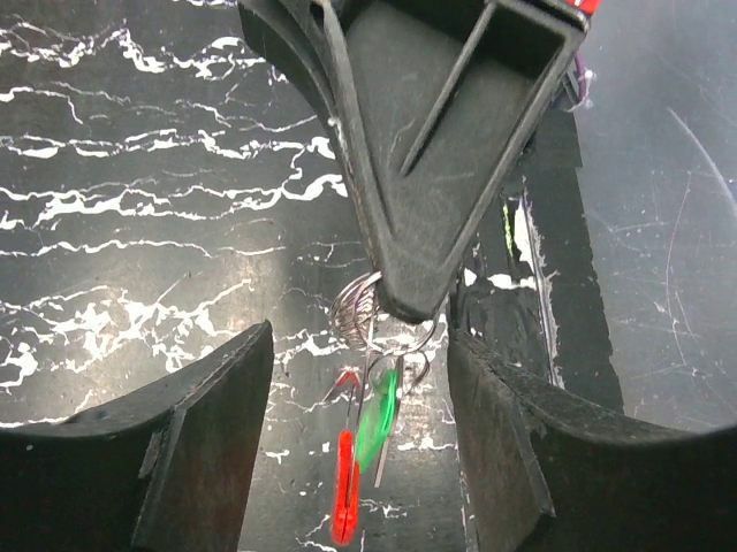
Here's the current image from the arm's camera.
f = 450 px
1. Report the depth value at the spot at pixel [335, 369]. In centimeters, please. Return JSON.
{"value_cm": 34.3}
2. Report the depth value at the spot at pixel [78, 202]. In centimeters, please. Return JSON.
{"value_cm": 36.9}
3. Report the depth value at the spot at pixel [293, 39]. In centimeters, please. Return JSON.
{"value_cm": 14.0}
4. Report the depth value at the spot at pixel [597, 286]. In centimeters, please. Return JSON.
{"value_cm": 38.4}
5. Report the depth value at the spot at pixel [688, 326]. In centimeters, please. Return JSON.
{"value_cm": 38.3}
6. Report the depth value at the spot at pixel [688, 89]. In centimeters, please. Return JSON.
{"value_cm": 47.3}
